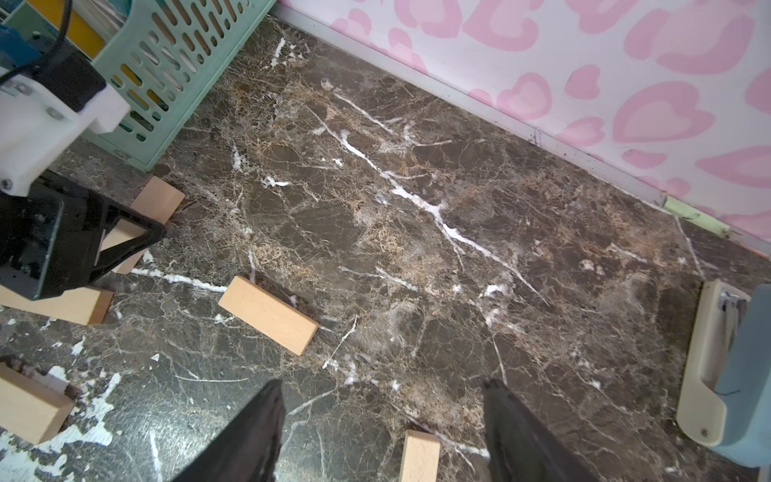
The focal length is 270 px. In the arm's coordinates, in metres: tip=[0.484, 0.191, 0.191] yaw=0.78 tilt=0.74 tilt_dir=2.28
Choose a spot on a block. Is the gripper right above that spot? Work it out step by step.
Block: at (287, 327)
Spot straight below the gripper: (373, 349)
Gap right in the image ≈ -0.080 m
Gap up in the image ≈ 0.019 m
Image right, in the arm's axes = (cos(yaw), sin(yaw)) = (cos(0.78), sin(0.78)) = (0.711, 0.703)
Image up, in the arm's axes = (-sin(yaw), cos(yaw)) = (-0.703, 0.711)
Move = gap right × image right + gap up × image up = -0.080 × (0.711, 0.703) + 0.019 × (-0.703, 0.711) = (-0.070, -0.043) m
Goal = tip + move = (0.484, 0.191) + (-0.070, -0.043) = (0.414, 0.148) m
Length of the move = √((-0.070)² + (-0.043)²) = 0.082 m
Lined up (within 0.02 m)? 0.082 ≥ 0.02, so no
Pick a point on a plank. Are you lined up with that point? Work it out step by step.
Plank: at (421, 444)
Spot straight below the gripper: (373, 349)
Gap right in the image ≈ 0.043 m
Gap up in the image ≈ -0.072 m
Image right, in the arm's axes = (cos(yaw), sin(yaw)) = (cos(0.78), sin(0.78)) = (0.711, 0.703)
Image up, in the arm's axes = (-sin(yaw), cos(yaw)) = (-0.703, 0.711)
Move = gap right × image right + gap up × image up = 0.043 × (0.711, 0.703) + (-0.072) × (-0.703, 0.711) = (0.081, -0.021) m
Goal = tip + move = (0.484, 0.191) + (0.081, -0.021) = (0.565, 0.170) m
Length of the move = √(0.081² + (-0.021)²) = 0.084 m
Lined up (within 0.02 m)? 0.084 ≥ 0.02, so no
